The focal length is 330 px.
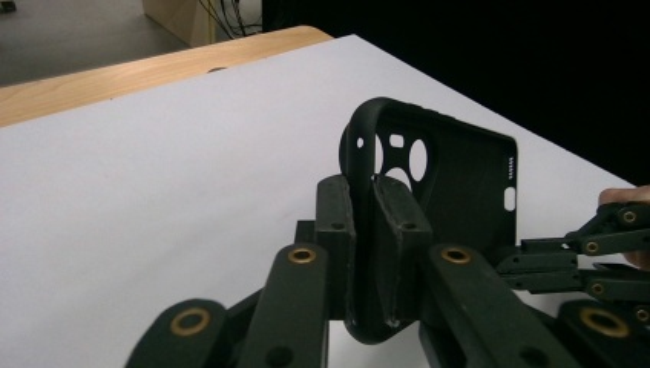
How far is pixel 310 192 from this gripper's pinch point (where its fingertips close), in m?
0.186

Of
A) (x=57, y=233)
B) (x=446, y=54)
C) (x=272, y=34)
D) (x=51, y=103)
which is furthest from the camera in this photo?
(x=446, y=54)

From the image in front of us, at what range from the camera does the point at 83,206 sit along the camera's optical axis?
24.1 cm

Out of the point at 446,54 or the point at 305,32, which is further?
the point at 446,54

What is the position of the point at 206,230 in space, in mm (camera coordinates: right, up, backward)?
(-88, -36, -248)

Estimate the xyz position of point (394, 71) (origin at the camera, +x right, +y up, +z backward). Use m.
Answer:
(0.106, 0.169, -0.500)

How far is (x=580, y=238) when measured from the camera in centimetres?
17.2

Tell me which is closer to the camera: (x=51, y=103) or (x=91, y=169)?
(x=91, y=169)

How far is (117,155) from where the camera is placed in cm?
27.9

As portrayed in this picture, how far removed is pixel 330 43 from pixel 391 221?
1.620ft

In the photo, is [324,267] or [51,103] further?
[51,103]

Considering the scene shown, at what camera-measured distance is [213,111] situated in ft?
1.137

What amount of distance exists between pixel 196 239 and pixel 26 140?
0.172 m

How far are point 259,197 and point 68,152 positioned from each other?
0.529ft

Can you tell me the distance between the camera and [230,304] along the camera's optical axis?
0.704ft

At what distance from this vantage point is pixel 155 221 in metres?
0.245

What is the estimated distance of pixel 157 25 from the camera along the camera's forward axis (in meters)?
1.732

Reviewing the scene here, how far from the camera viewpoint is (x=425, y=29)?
0.939 metres

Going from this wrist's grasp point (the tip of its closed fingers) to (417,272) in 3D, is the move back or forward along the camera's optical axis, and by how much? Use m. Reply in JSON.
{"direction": "back", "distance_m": 0.036}

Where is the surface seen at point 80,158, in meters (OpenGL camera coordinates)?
(-0.200, 0.020, -0.270)

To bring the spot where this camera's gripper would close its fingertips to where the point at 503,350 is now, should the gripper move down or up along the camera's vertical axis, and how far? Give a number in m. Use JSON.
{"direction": "down", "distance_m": 0.017}

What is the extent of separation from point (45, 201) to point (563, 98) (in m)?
0.922

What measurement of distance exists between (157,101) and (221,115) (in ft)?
0.216

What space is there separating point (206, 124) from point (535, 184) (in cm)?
36.2

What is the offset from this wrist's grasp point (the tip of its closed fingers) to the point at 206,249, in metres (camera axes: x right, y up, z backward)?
(-0.096, -0.041, -0.125)

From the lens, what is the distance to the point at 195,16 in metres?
1.534

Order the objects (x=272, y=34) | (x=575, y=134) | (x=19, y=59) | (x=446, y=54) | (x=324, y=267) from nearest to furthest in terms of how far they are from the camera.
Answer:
1. (x=324, y=267)
2. (x=272, y=34)
3. (x=575, y=134)
4. (x=446, y=54)
5. (x=19, y=59)
